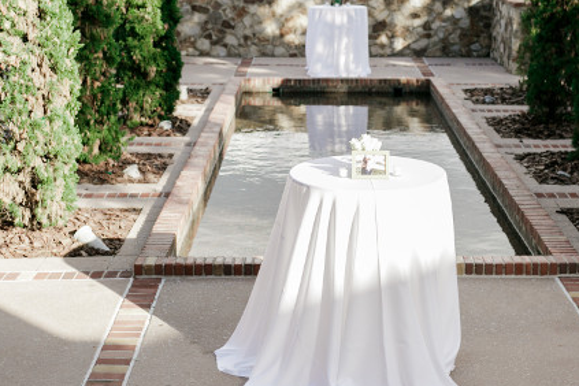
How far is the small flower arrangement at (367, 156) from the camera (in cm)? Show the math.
Edges: (366, 133), (366, 178)
Real size ≈ 23.6 cm
Apparent size = 178 - 133 = 45 px
Focal length ≈ 940 px
Distance = focal length · real size / apparent size = 940 · 23.6 / 45 = 493.0 cm
